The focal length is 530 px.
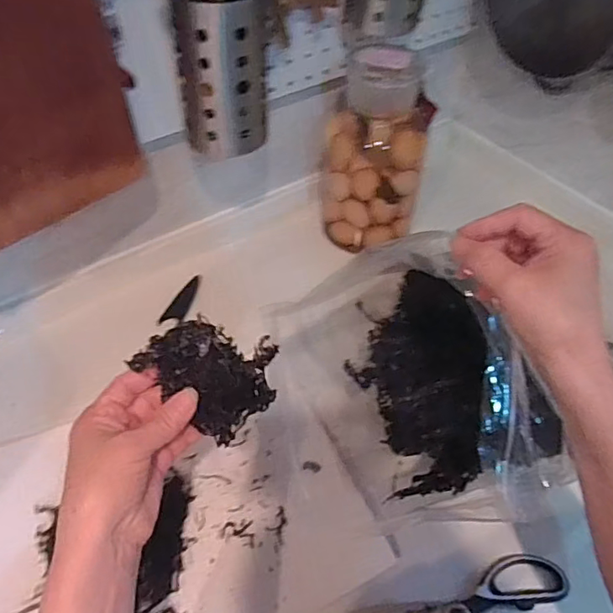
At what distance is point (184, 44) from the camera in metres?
0.51

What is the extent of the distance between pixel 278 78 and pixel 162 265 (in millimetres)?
302

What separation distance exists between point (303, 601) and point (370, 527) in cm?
9.1

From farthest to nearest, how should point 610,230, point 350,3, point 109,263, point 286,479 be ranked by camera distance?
point 610,230 > point 109,263 > point 350,3 > point 286,479

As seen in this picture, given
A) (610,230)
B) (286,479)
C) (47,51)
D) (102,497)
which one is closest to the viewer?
(102,497)

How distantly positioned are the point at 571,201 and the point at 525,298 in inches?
26.92

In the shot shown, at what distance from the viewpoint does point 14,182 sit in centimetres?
49.0

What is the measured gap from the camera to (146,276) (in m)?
0.74

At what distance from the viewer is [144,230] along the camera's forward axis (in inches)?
29.22

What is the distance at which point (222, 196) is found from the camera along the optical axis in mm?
796

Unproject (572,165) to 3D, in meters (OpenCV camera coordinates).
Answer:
(0.434, -0.233, 0.874)

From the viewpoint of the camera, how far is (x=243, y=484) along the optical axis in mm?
571

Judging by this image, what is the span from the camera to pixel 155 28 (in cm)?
55.9

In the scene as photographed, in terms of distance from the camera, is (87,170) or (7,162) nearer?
(7,162)

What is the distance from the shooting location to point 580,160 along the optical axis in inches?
33.76

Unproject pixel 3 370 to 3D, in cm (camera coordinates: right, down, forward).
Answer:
(-37.6, 7.9, 65.3)

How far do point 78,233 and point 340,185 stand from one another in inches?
14.36

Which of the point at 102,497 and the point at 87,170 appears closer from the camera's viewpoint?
the point at 102,497

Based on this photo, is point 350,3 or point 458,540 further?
point 350,3

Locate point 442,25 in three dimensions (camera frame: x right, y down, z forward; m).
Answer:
(0.214, -0.446, 0.831)

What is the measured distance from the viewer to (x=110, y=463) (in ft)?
1.04

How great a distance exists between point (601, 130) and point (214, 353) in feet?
2.45

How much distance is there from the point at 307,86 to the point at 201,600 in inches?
25.08
